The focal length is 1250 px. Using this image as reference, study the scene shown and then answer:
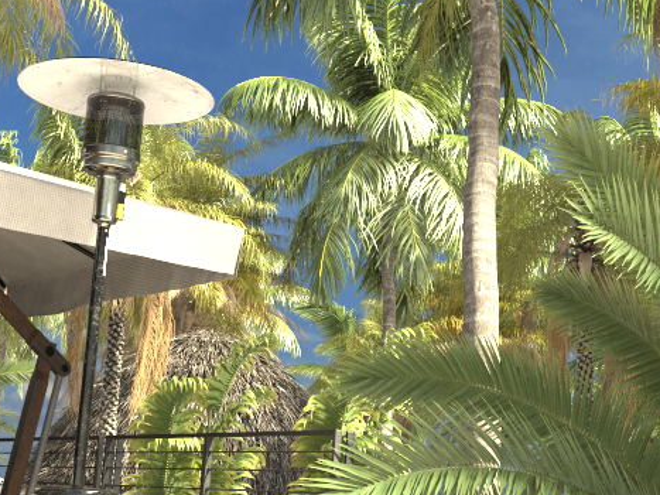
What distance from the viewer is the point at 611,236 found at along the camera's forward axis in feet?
14.4

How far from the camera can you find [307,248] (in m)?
32.0

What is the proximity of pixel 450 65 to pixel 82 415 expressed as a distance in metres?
12.9

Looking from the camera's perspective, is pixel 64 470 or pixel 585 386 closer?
pixel 585 386

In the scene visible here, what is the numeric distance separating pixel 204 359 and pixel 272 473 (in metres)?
2.88

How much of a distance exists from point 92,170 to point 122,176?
0.35 ft

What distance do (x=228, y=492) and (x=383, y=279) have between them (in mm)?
15663

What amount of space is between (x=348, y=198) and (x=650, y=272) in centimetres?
2372

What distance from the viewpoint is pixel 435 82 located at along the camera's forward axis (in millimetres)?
30491

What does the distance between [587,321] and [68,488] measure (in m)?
3.53

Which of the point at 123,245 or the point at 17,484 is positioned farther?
the point at 17,484

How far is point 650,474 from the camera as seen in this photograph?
5.66m

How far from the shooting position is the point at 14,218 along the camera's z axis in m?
4.73

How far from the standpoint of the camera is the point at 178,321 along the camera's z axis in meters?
30.2

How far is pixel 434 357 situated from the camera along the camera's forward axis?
5.93m

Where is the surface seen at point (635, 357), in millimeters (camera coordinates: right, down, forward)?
(1588, 570, 6487)

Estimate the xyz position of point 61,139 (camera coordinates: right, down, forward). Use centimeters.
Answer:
(-876, -352, 4109)

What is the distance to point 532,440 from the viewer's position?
15.9ft

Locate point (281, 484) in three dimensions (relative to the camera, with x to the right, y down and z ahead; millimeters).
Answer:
(-861, 4246, 22381)

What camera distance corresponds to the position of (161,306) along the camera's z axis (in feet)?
70.9

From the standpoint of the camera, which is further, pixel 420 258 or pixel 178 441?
pixel 420 258

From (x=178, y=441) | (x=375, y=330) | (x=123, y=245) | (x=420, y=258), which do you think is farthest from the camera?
(x=375, y=330)

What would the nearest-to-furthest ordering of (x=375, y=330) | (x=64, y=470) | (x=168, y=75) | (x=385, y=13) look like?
(x=168, y=75) < (x=64, y=470) < (x=385, y=13) < (x=375, y=330)
